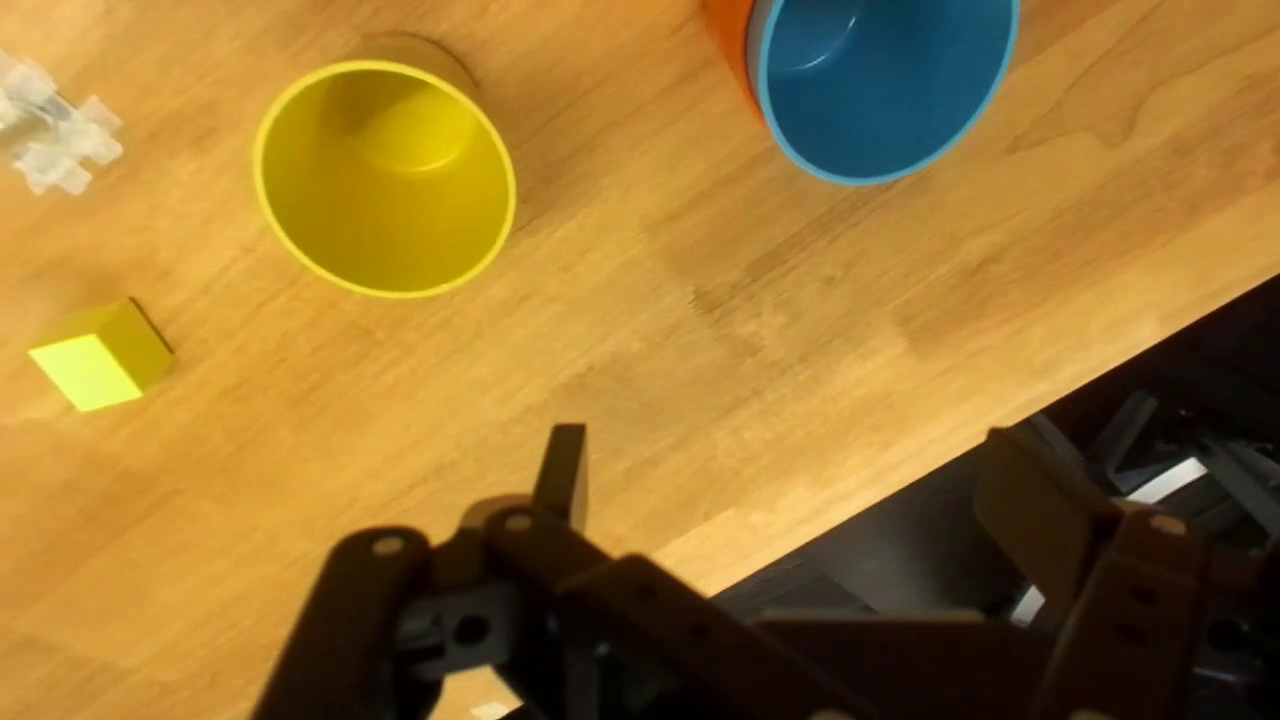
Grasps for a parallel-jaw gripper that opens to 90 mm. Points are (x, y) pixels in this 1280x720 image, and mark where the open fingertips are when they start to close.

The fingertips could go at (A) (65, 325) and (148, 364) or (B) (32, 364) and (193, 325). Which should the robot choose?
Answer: B

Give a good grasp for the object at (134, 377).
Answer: [[31, 373], [195, 314]]

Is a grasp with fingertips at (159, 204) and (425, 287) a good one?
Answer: No

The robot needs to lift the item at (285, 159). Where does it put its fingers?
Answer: [[254, 110], [524, 195]]

